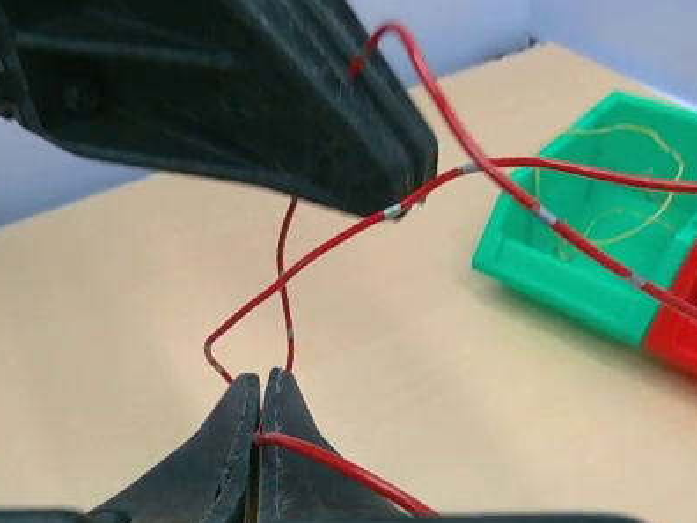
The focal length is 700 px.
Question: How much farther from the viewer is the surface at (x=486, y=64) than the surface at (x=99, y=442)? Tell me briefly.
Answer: Depth difference is 36.8 centimetres.

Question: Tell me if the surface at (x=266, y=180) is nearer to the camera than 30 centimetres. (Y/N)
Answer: Y.

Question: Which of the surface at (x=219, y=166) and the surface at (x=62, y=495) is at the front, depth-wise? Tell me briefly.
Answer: The surface at (x=219, y=166) is the nearer one.

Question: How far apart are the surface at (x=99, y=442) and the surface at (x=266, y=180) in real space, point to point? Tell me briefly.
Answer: Around 34.6 centimetres, point to point.

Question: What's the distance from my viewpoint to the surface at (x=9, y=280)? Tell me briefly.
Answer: Its depth is about 55.7 centimetres.

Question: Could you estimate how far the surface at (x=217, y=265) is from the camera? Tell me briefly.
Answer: Depth: 55.2 centimetres.

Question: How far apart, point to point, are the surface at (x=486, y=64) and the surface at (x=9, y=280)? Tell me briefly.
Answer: Roughly 54.4 centimetres.

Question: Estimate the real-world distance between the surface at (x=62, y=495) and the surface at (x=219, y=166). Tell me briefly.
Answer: Around 33.5 centimetres, point to point.

